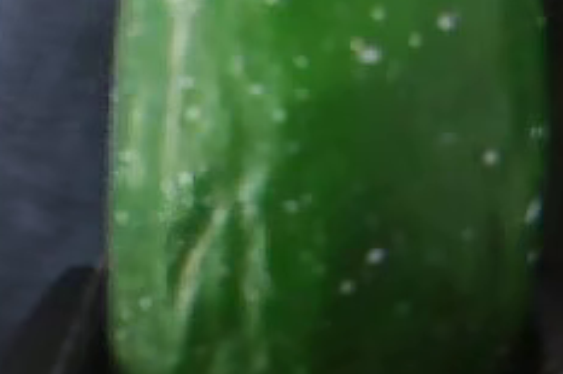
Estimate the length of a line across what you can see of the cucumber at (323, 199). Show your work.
Actual size ≈ 3.7 cm
Opposite edges: (107, 192), (539, 207)
Size in the image = √((539 - 107)² + (207 - 192)²) = 432 px
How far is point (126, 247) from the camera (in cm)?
9.8
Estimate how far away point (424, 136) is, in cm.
9.2
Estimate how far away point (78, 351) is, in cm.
9.6
